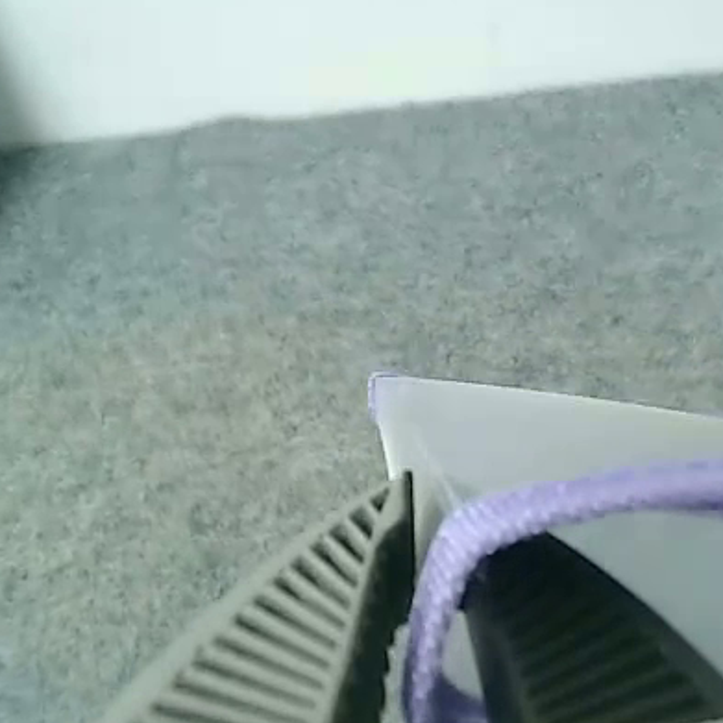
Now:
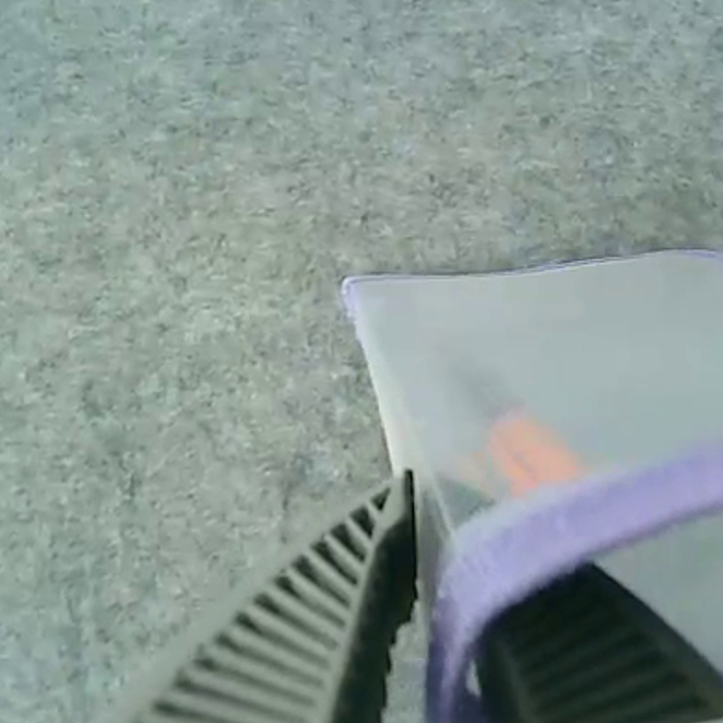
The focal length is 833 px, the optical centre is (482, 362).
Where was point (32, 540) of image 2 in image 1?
[120, 640]
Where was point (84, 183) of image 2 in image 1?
[223, 352]
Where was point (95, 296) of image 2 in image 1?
[217, 437]
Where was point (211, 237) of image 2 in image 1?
[323, 396]
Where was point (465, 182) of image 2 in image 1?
[544, 363]
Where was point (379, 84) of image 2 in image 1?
[476, 290]
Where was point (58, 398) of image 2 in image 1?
[169, 517]
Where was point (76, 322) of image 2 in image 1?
[197, 456]
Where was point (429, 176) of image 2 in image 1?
[514, 358]
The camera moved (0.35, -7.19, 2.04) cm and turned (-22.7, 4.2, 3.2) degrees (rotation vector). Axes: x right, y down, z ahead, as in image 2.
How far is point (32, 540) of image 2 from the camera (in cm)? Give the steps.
In image 1: (120, 640)
Lens distortion: small
With the camera's turn undone = (120, 640) rotated by (22.7, -4.2, -3.2) degrees = (74, 324)
Parallax in y = 324 − 540 = -216 px
Pixels from centre = 324 − 362 = -38 px
Depth = (focal length × move down − pixels from centre × move ahead) ÷ parallax = (833 × (-7.19) − (-38) × 2.04) ÷ (-216) = (-5989.27 − (-77.52)) ÷ (-216) = -5911.75 ÷ (-216) = 27.4 cm
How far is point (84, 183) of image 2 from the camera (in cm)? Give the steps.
In image 1: (223, 352)
Lens distortion: small
With the camera's turn undone = (223, 352) rotated by (22.7, -4.2, -3.2) degrees = (117, 15)
Parallax in y = 15 − 183 = -168 px
Pixels from centre = 15 − 362 = -347 px
Depth = (focal length × move down − pixels from centre × move ahead) ÷ parallax = (833 × (-7.19) − (-347) × 2.04) ÷ (-168) = (-5989.27 − (-707.88)) ÷ (-168) = -5281.39 ÷ (-168) = 31.4 cm
